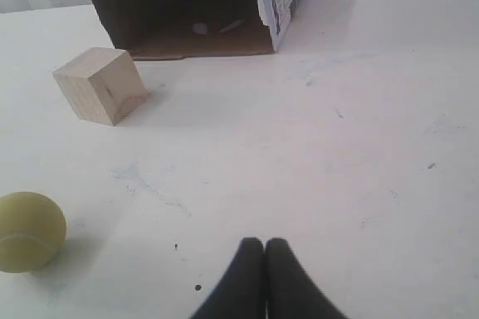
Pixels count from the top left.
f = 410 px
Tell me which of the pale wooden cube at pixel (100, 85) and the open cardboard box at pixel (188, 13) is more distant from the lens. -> open cardboard box
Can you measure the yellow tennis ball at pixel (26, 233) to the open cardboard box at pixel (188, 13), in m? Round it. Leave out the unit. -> 0.49
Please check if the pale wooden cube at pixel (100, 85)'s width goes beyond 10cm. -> No.
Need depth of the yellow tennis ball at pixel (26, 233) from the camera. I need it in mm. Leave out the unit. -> 281
